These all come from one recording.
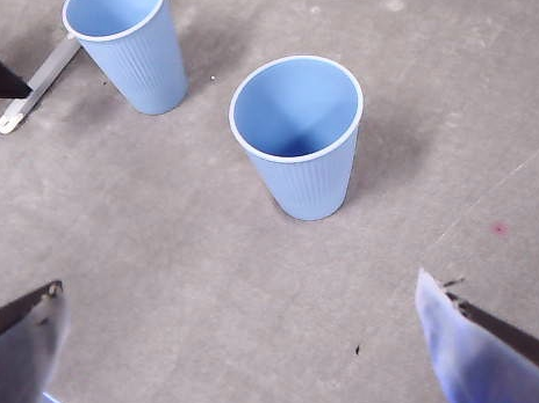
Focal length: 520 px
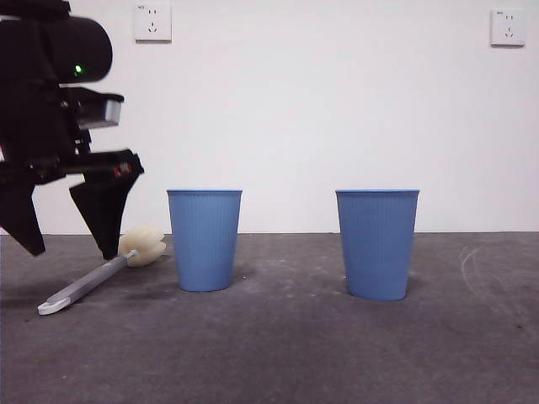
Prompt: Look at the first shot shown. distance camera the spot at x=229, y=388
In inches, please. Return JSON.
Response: {"value_in": 14.0}

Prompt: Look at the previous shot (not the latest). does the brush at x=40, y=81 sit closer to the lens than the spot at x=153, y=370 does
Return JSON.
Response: {"value": false}

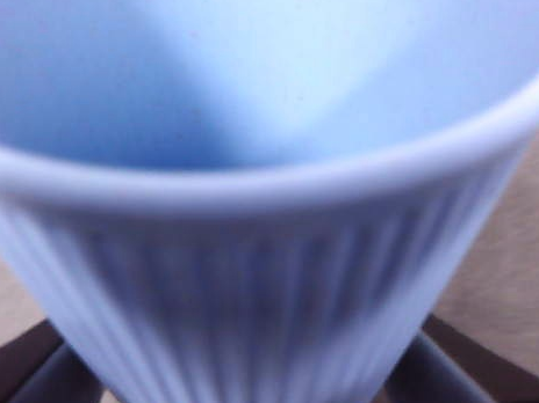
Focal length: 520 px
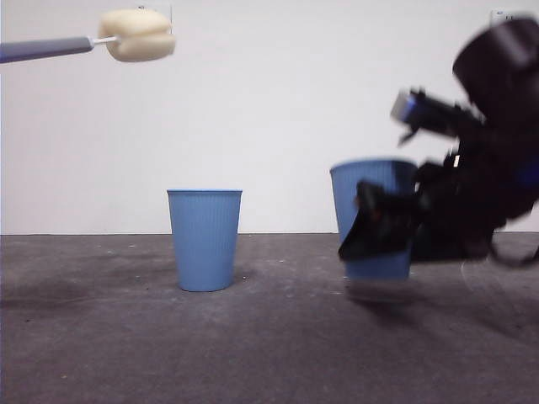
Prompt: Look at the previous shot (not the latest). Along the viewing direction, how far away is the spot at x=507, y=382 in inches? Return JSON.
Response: {"value_in": 3.0}

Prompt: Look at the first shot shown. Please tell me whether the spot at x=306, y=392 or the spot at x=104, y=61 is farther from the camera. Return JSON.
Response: {"value": "spot at x=104, y=61"}

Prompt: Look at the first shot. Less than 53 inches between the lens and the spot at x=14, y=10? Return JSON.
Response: {"value": true}

